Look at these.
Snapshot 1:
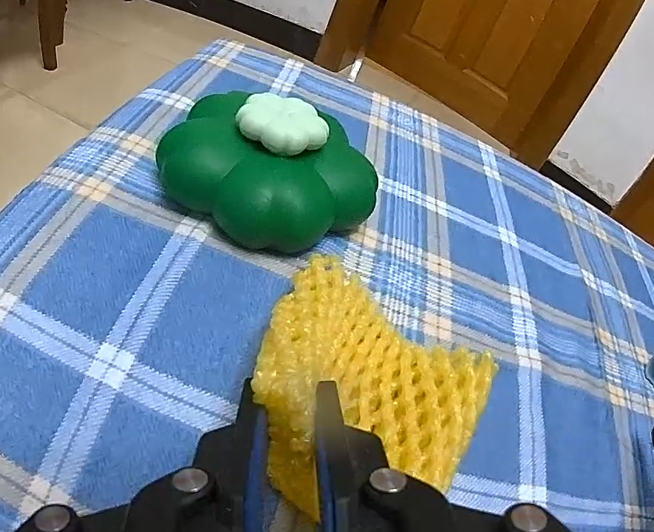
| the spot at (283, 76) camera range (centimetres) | 29 |
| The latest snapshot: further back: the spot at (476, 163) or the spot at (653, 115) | spot at (653, 115) |
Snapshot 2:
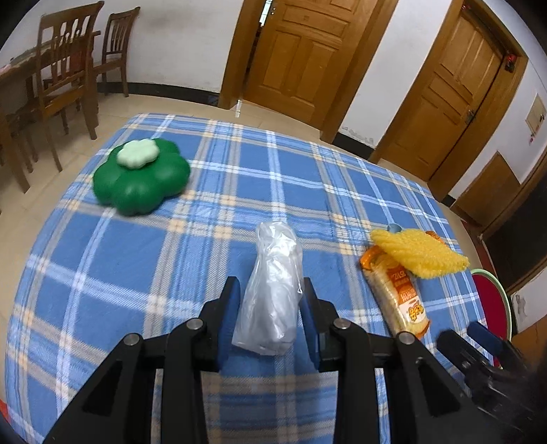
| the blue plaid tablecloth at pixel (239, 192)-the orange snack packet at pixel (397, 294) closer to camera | orange snack packet |
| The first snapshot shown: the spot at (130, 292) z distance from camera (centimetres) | 14 |
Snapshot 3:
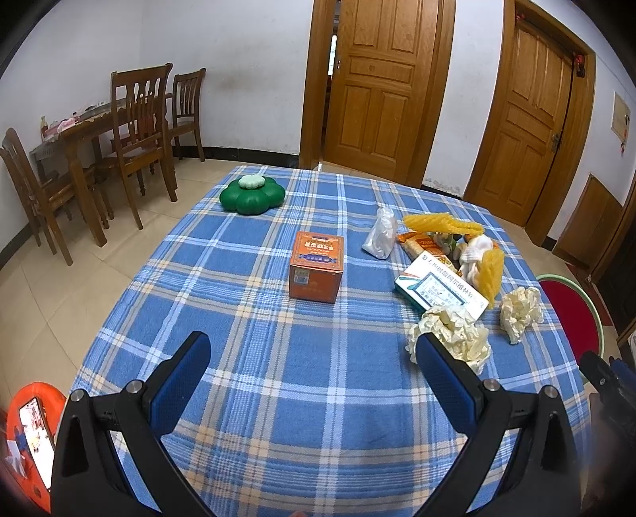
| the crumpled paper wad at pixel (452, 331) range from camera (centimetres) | 15 |
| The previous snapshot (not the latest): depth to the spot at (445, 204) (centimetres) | 179 |
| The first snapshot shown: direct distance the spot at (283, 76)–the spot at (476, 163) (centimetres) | 14 |
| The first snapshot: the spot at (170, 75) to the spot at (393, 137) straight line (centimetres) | 14 |
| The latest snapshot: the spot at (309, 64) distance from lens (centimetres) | 133 |
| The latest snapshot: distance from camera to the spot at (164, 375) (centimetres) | 7 |
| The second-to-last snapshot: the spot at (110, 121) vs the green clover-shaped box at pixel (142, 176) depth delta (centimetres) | 100 |
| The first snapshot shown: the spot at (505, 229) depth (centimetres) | 25 |
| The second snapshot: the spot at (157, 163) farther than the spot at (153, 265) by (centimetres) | 3 |
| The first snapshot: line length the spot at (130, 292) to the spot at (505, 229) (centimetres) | 21 |
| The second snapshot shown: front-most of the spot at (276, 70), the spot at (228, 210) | spot at (228, 210) |
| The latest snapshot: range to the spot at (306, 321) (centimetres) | 21 |
